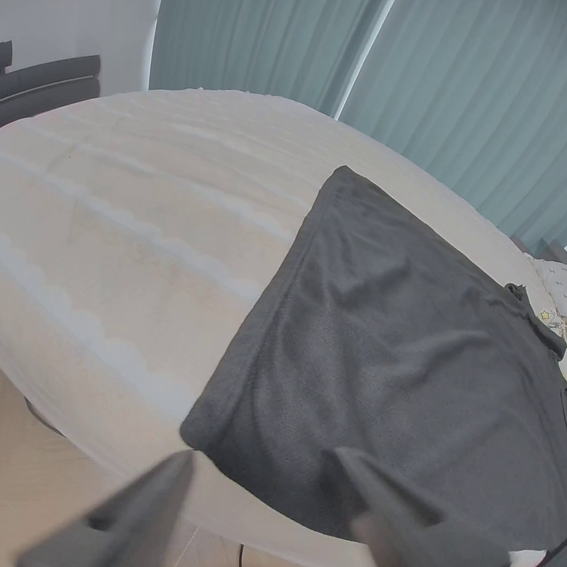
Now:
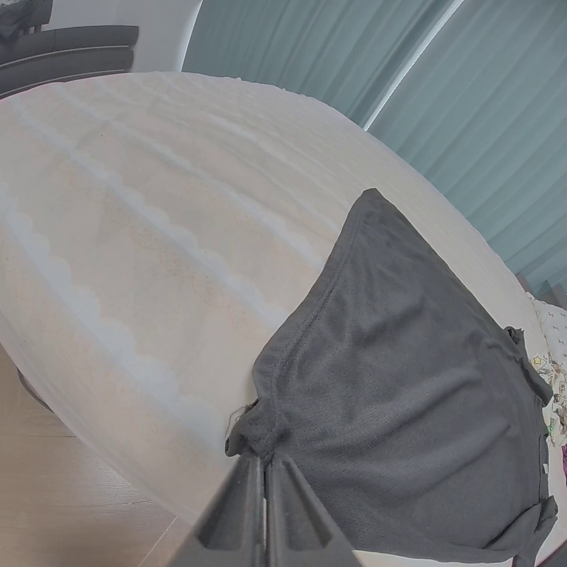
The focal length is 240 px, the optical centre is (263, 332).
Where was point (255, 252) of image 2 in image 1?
[221, 234]
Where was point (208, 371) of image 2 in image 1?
[176, 346]
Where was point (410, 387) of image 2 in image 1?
[405, 346]
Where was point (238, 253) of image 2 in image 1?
[203, 237]
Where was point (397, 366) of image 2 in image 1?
[386, 326]
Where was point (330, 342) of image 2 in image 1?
[306, 307]
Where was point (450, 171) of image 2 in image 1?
[426, 146]
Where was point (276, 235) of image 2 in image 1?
[242, 217]
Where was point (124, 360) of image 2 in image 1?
[94, 345]
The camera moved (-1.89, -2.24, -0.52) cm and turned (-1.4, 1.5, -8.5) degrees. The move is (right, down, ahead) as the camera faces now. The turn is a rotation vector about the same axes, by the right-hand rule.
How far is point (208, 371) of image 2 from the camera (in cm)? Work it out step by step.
Same point in image 1: (176, 346)
Lens distortion: small
Corrected for the turn = (176, 346) rotated by (1.4, -1.5, 8.5) degrees = (168, 327)
Disparity in y = 327 - 371 = -44 px
Pixels from centre = 327 - 332 = -5 px
Depth = (focal length · move down - pixels from centre · move ahead) / disparity = (240 · (-2.24) - (-5) · (-0.52)) / (-44) = (-537.6 - 2.6) / (-44) = -540.2 / (-44) = 12.3 cm
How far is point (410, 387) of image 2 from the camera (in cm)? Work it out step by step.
Same point in image 1: (405, 346)
Lens distortion: too large to triangulate
Depth ≈ 16.6 cm
